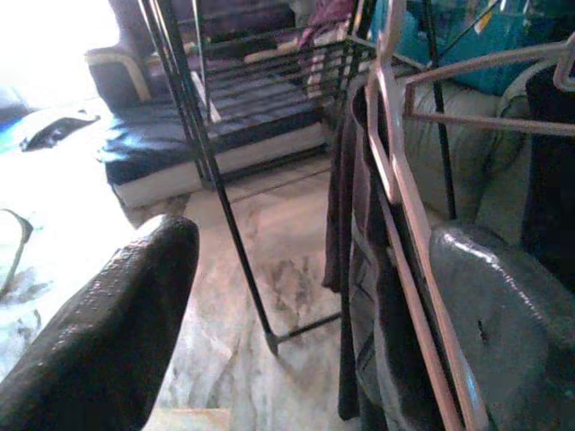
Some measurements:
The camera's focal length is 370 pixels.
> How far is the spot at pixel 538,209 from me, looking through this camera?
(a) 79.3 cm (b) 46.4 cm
b
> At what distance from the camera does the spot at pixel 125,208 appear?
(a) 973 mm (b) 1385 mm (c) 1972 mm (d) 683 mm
b
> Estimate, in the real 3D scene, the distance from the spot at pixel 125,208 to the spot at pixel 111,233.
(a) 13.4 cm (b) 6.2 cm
a
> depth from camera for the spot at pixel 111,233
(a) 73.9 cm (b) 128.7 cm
b
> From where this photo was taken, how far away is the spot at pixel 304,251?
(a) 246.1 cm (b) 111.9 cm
b
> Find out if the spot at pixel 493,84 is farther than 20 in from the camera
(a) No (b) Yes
b
